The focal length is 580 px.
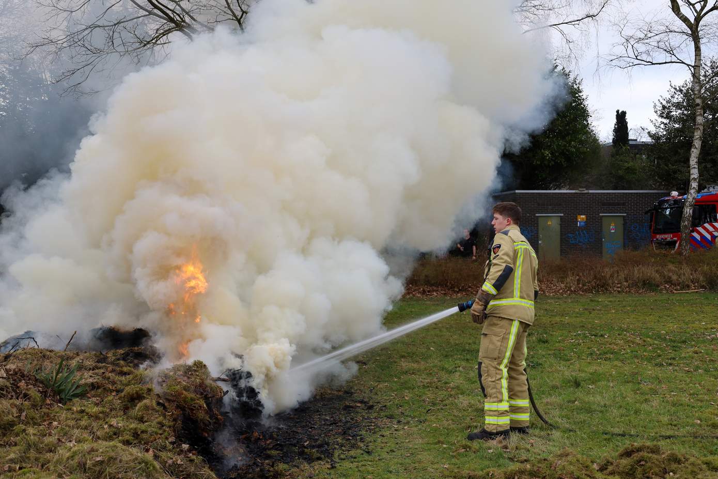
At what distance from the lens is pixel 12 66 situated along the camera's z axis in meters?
12.3

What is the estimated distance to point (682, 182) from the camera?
93.8 ft

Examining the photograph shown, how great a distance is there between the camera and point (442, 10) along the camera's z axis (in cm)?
954

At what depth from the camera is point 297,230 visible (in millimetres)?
7477

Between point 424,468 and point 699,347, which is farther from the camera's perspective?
point 699,347

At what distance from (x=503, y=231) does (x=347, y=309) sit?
2470 millimetres

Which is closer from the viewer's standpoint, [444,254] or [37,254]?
[37,254]

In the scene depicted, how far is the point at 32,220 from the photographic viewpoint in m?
8.95

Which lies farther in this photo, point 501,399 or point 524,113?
point 524,113

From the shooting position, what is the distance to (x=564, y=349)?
9.43 metres

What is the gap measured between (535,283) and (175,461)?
3.79 metres

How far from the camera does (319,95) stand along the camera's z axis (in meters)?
8.23

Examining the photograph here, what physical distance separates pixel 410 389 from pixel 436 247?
12.3 feet

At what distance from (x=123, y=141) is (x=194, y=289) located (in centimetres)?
200

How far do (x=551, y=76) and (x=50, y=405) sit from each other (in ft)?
35.0

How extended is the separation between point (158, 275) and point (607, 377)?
18.9 ft

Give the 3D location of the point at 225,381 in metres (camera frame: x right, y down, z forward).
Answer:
(-1.31, 1.38, 5.70)

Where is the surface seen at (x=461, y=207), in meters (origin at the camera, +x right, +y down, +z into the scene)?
(1.81, -0.57, 10.30)

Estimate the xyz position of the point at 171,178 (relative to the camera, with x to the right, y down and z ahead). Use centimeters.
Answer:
(-208, -68, 646)

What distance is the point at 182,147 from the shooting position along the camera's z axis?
21.5ft

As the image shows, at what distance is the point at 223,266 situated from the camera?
6566 mm

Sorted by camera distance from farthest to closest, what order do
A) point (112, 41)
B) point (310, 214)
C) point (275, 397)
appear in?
point (112, 41), point (310, 214), point (275, 397)

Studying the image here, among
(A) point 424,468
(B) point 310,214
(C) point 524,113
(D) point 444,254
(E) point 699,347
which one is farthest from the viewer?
(D) point 444,254
